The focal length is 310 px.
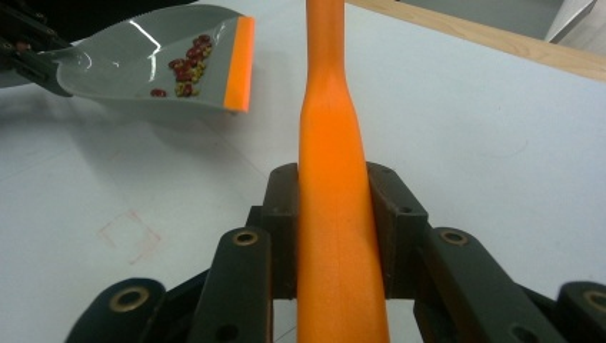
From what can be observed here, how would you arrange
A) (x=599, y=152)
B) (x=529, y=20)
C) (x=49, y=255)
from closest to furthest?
(x=49, y=255)
(x=599, y=152)
(x=529, y=20)

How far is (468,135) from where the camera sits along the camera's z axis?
0.259 metres

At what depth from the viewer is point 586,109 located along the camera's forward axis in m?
0.268

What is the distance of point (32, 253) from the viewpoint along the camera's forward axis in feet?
0.692

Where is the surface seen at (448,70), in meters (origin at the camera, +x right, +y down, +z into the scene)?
(0.152, -0.105, 0.324)

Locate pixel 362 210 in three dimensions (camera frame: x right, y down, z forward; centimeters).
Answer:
(1.7, 1.1, 8.7)

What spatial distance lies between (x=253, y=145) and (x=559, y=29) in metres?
1.863

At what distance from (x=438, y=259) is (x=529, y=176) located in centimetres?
21.2

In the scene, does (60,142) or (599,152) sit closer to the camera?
(599,152)

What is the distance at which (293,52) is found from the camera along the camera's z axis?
0.373 meters

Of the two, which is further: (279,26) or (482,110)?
(279,26)

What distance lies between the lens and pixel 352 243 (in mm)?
81

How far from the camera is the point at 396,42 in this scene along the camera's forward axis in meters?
0.373

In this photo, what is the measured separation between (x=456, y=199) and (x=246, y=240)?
18.8 centimetres

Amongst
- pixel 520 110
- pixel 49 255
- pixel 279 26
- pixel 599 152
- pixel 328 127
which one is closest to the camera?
pixel 328 127

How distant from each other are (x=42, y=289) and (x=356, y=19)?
1.415ft

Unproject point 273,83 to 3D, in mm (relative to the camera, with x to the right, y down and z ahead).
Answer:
(-31, -93, 331)

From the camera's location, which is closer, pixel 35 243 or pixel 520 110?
pixel 35 243

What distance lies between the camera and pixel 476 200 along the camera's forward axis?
8.43 inches

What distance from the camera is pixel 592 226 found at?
7.65 inches

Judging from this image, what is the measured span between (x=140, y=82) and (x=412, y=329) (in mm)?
309

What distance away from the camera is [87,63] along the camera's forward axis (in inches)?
11.43

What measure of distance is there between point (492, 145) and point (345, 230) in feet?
0.726
